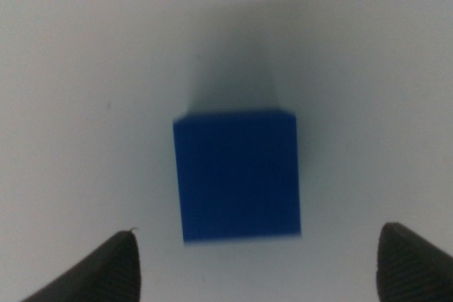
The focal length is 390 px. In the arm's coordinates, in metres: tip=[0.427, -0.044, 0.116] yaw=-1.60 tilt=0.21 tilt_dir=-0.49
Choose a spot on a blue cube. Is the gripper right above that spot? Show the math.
Blue cube: pixel (238, 176)
Going straight down, the gripper lands at: (243, 209)
Gap right in the picture ≈ -0.002 m
Gap up in the picture ≈ 0.014 m
Picture right, in the arm's axes = (cos(yaw), sin(yaw)) = (cos(-1.60), sin(-1.60)) = (-0.029, -1.000)
Picture up, in the arm's axes = (-sin(yaw), cos(yaw)) = (1.000, -0.029)
Move = gap right · picture right + gap up · picture up = -0.002 · (-0.029, -1.000) + 0.014 · (1.000, -0.029) = (0.014, 0.002) m
New position = tip + move = (0.427, -0.044) + (0.014, 0.002) = (0.441, -0.042) m
Distance to move = √(0.014² + 0.002²) = 0.014 m
Lined up (within 0.02 m)? 0.014 < 0.02, so yes
